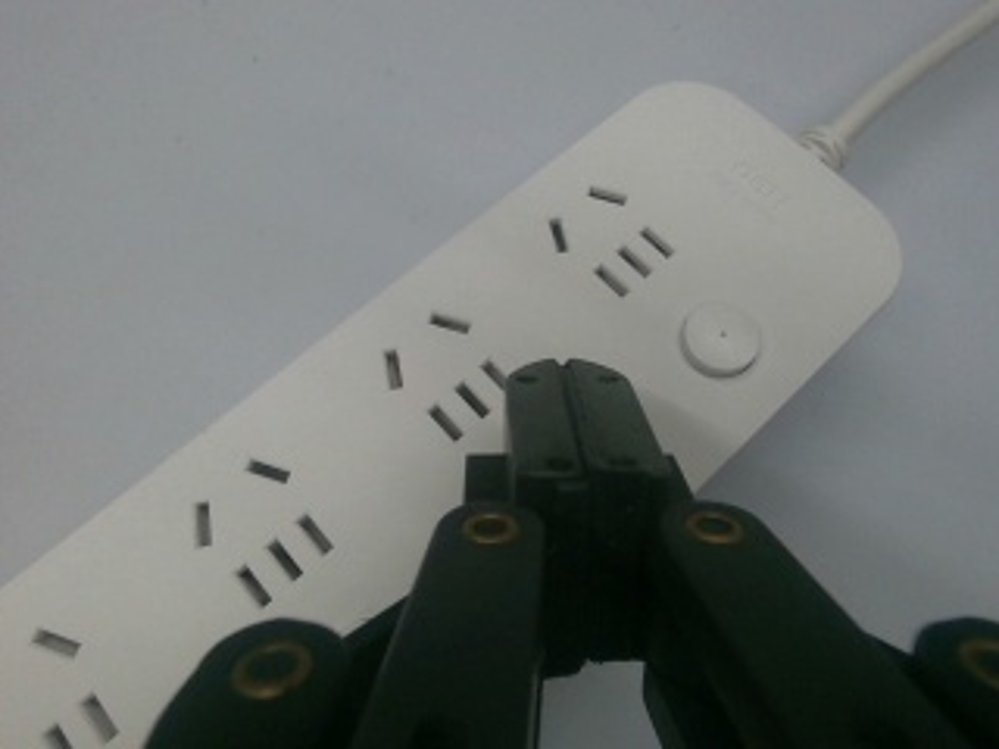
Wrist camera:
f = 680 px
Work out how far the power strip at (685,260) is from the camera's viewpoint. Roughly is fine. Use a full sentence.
The distance from the camera to the power strip at (685,260) is 5 inches.
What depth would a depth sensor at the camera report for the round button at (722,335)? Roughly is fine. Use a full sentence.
In camera coordinates, the round button at (722,335) has a depth of 5 inches.
